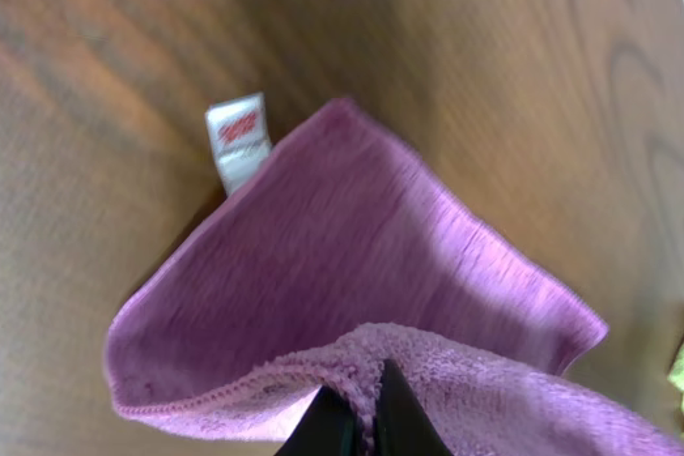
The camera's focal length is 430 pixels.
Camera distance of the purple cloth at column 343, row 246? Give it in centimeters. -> Around 19.6 centimeters
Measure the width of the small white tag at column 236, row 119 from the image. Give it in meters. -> Around 0.022 meters
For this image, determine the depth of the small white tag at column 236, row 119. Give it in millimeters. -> Around 162 millimeters
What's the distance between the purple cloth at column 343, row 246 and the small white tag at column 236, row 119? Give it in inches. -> Around 2.8 inches
